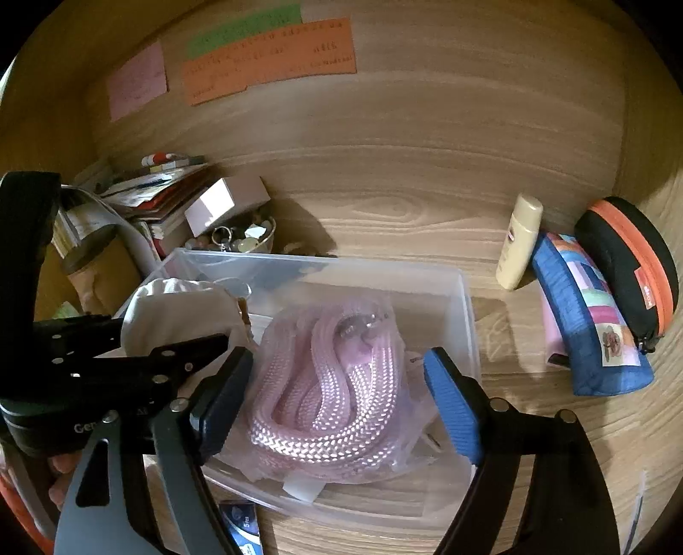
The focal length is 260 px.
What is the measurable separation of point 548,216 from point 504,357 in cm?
17.5

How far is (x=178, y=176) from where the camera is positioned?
0.223 meters

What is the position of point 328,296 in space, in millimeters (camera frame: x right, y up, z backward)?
(-7, -10, -212)

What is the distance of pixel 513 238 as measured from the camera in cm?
21.7

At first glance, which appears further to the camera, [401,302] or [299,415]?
[401,302]

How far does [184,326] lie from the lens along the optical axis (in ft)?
0.465

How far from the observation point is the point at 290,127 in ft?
0.788

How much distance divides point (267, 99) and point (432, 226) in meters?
0.229

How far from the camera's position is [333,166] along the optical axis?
0.261 meters

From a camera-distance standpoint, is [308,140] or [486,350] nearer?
[486,350]

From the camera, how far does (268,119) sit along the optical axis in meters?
0.237

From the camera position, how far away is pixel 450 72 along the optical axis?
0.552 feet

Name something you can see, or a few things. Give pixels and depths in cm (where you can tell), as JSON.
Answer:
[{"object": "bagged pink rope", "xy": [333, 384]}, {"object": "blue patchwork pouch", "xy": [593, 315]}, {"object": "cream bottle", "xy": [518, 243], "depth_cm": 21.1}]

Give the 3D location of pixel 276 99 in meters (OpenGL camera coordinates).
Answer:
(-0.063, 0.192, -0.221)

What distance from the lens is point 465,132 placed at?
0.204 metres

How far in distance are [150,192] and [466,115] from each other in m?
0.319

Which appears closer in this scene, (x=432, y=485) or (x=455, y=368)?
(x=455, y=368)

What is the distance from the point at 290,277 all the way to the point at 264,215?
12.2 cm
